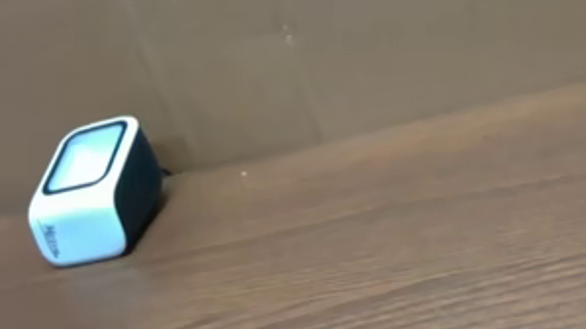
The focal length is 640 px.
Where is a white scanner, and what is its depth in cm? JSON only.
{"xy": [97, 188], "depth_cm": 55.2}
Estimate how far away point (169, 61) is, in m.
0.64
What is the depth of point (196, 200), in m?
0.62
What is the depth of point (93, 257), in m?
0.56
